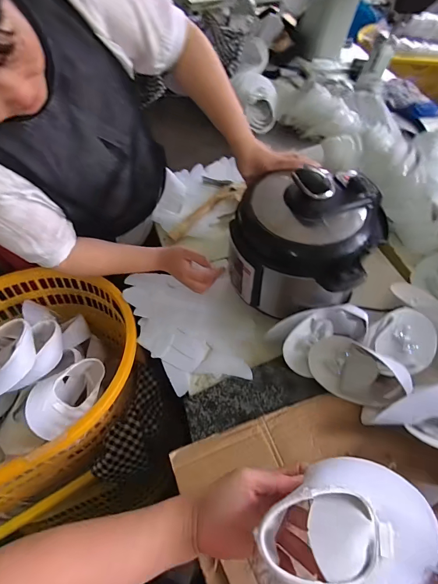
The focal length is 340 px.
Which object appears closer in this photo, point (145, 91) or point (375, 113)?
point (375, 113)

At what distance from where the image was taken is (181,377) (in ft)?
2.183

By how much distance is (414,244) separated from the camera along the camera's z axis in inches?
31.97

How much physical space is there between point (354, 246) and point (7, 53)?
0.518 m

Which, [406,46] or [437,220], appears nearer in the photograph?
[437,220]

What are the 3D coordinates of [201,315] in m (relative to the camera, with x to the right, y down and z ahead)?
(-0.038, 0.049, 0.736)

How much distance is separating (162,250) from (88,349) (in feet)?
1.090

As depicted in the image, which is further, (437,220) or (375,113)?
(375,113)

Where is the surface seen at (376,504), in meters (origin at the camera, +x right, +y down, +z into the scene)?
(0.146, 0.197, 0.318)

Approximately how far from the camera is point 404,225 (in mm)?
828

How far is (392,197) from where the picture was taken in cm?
83.8

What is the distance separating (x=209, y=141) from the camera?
1096mm

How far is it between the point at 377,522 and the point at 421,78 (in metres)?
2.204

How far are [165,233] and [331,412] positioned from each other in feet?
1.805

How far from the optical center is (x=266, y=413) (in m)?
0.603

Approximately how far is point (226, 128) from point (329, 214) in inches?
10.02

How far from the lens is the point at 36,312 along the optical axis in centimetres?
85.0

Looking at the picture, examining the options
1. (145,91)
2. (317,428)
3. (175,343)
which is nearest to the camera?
(317,428)

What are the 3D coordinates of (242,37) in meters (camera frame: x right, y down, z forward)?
(0.082, -0.880, 1.187)

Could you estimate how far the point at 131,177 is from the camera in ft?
2.233

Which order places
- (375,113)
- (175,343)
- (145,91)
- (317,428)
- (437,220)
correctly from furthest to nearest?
(145,91) → (375,113) → (437,220) → (175,343) → (317,428)

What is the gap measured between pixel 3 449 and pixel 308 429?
2.024 ft

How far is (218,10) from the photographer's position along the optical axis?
1744 mm
